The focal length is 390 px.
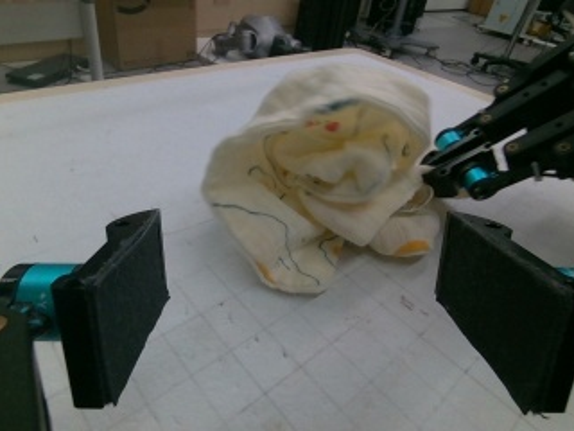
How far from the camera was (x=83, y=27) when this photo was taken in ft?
5.337

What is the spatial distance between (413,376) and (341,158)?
4.13 inches

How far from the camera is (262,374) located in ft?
0.535

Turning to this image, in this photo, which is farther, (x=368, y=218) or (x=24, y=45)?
(x=24, y=45)

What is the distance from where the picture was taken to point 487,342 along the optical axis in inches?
3.36

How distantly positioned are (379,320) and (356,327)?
0.046ft

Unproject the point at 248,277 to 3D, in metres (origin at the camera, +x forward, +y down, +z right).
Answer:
(0.205, 0.033, -0.021)

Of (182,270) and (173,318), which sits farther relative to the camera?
(182,270)

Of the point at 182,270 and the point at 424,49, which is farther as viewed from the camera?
the point at 424,49

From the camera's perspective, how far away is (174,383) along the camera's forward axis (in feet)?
0.504

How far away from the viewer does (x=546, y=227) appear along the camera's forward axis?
28.6 cm

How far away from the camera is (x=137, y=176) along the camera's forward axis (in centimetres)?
26.4

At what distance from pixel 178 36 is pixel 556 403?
8.497ft

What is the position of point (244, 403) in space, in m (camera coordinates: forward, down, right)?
(0.152, 0.074, -0.017)

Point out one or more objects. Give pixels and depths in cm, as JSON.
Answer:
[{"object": "cloth", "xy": [323, 180], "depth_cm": 20.2}]

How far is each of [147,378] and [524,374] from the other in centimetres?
13.3

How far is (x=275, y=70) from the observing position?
0.489 m

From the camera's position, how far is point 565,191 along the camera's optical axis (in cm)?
33.5
